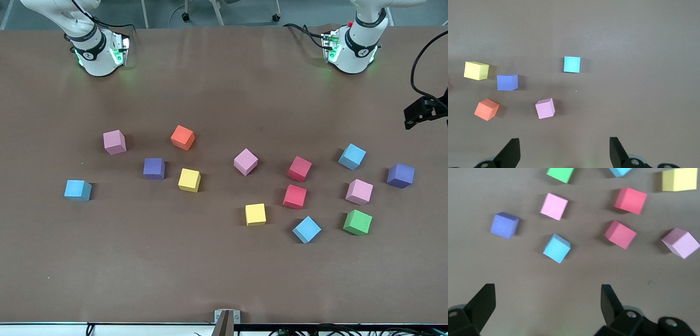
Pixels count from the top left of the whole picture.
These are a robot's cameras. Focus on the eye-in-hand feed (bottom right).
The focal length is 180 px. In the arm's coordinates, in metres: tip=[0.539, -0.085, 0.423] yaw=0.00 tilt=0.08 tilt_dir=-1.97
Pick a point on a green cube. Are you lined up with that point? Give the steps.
Green cube: at (561, 168)
Spot straight below the gripper: (560, 224)
Error right in the picture ≈ 0.010 m
Error up in the picture ≈ 0.166 m
Picture right, in the arm's axes = (cos(yaw), sin(yaw)) = (cos(0.00), sin(0.00)) = (1.000, 0.000)
Picture up, in the arm's axes = (-sin(yaw), cos(yaw)) = (0.000, 1.000)
Move = error right × picture right + error up × picture up = 0.010 × (1.000, 0.000) + 0.166 × (0.000, 1.000) = (0.010, 0.166) m
New position = tip + move = (0.539, -0.085) + (0.010, 0.166) = (0.549, 0.081) m
Length of the move = √(0.010² + 0.166²) = 0.166 m
Lined up (within 0.02 m)? 0.166 ≥ 0.02, so no
